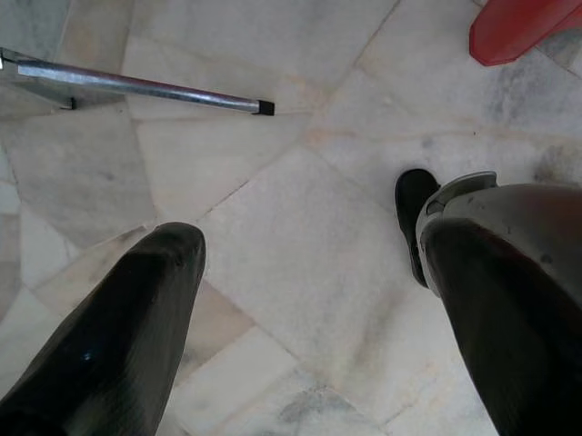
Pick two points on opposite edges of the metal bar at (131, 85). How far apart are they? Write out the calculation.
Actual size ≈ 35.1 cm
Edges: (17, 65), (272, 111)
Apparent size = √((272 − 17)² + (111 − 65)²) = 259 px
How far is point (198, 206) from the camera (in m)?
0.69
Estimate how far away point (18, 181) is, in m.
0.76
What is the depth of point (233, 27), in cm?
62.5
